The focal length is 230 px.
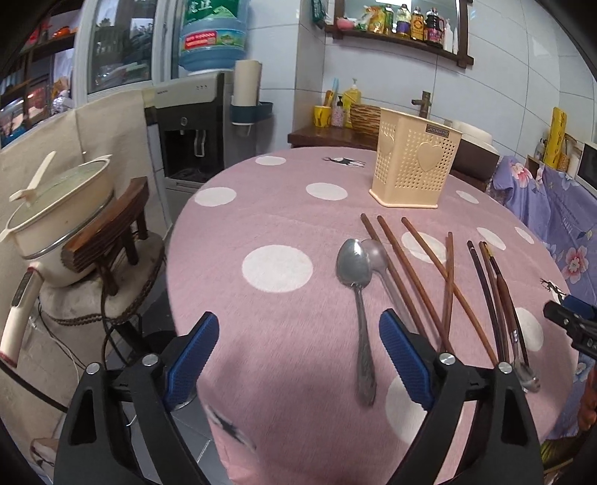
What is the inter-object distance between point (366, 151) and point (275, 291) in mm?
600

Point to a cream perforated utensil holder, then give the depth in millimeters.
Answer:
(412, 171), 313 millimeters

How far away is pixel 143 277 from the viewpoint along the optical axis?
1.170ft

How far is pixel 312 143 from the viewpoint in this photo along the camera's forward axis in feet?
2.540

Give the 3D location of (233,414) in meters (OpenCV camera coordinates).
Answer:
(-0.043, 0.106, 0.116)

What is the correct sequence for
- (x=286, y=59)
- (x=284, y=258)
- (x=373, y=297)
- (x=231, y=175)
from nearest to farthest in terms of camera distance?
(x=373, y=297) → (x=284, y=258) → (x=231, y=175) → (x=286, y=59)

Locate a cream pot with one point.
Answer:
(56, 220)

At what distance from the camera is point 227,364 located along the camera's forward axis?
5.68 inches

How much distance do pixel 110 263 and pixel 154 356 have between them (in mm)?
391

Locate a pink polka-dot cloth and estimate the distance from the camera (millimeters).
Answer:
(276, 298), 195 millimeters

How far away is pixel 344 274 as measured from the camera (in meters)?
0.214

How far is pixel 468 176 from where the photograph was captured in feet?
2.048

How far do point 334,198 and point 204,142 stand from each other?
1.947 feet

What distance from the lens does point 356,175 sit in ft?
1.459

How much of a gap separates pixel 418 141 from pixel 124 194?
494mm

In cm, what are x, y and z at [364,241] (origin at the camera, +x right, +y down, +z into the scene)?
(7.1, -0.9, 24.1)

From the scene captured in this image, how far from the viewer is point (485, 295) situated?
200 millimetres

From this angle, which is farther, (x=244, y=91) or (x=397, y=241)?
(x=244, y=91)

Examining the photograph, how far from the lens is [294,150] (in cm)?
57.3

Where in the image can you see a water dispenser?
[194,123]

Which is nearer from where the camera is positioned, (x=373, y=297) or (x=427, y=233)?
(x=373, y=297)
